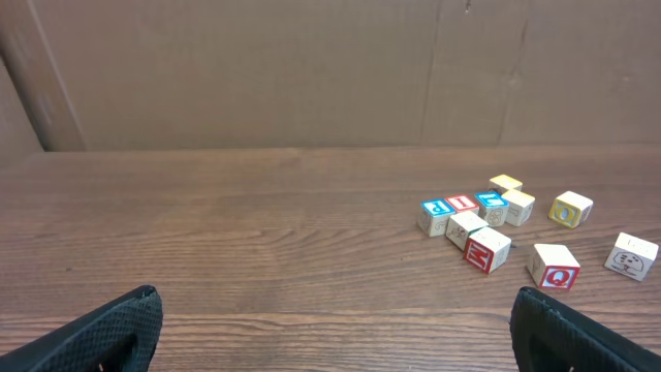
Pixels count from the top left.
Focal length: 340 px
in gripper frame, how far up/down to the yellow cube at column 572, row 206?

down: 0.121 m

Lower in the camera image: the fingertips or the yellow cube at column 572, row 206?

the fingertips

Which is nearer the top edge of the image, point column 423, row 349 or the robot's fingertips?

the robot's fingertips

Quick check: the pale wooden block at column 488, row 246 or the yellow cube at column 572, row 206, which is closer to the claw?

pale wooden block

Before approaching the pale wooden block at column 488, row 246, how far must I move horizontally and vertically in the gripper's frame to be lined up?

right: 0.154 m, then down: 0.125 m

